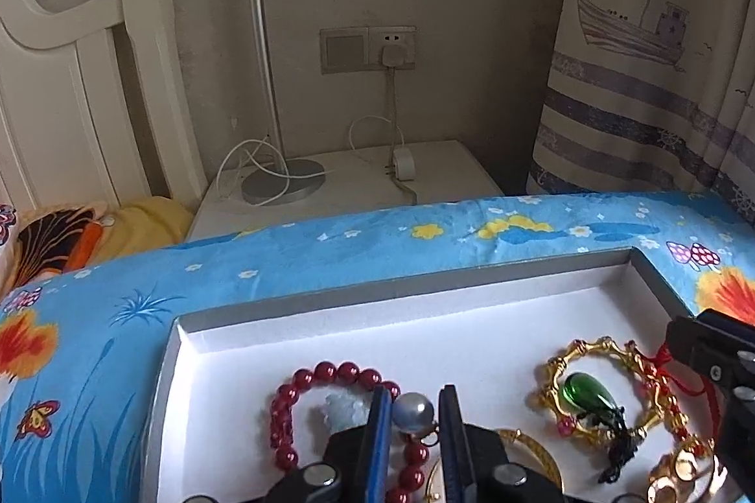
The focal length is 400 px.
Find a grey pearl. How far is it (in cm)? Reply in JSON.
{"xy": [414, 415], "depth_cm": 11.8}
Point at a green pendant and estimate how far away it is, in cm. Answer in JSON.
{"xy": [589, 394], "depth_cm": 18.5}
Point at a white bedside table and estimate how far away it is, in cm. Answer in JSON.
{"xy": [352, 180], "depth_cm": 65.3}
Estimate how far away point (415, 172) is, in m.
0.63
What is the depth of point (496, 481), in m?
0.07
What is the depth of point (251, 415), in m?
0.18
